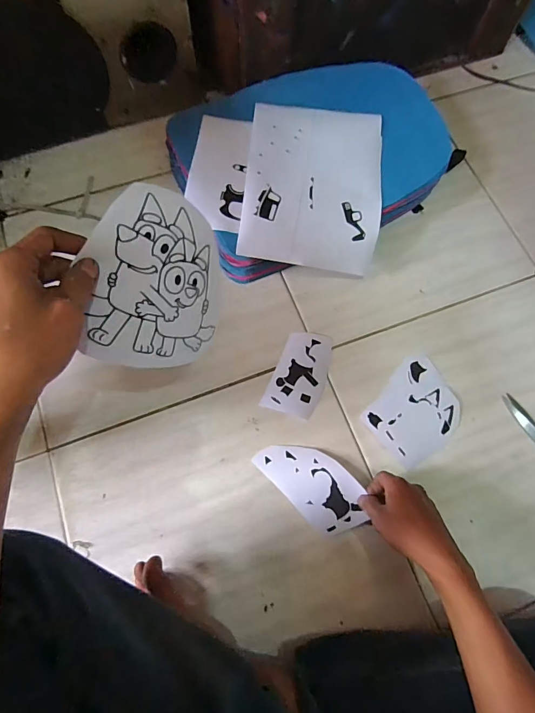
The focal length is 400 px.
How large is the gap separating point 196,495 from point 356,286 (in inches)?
15.49

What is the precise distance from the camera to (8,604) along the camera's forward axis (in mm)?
310

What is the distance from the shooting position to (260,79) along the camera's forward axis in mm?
676

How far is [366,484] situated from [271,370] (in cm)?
20.4

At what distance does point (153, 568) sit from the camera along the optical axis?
45.0 cm

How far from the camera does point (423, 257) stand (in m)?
0.65

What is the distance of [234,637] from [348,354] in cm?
39.3

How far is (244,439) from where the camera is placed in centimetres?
55.2

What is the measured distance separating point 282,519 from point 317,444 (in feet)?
0.36

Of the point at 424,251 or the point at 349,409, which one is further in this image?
the point at 424,251

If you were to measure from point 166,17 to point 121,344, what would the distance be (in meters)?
0.54

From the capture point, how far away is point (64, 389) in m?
0.56

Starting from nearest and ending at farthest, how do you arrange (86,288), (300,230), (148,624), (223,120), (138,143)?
(86,288) → (148,624) → (300,230) → (223,120) → (138,143)

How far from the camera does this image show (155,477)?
1.738ft

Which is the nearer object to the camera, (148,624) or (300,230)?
(148,624)

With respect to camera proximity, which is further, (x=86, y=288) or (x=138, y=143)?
(x=138, y=143)

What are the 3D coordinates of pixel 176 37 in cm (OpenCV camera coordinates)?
(-13.8, -48.9, 61.0)

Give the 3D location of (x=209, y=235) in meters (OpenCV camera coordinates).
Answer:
(-0.054, -0.114, 0.376)

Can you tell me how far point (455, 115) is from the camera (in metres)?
0.75

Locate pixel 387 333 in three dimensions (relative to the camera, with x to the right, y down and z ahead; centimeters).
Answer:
(18.4, -3.5, 60.8)

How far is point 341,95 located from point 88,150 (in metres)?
0.45

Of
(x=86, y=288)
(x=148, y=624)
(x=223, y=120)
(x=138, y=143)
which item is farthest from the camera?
(x=138, y=143)

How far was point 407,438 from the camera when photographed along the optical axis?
0.55m
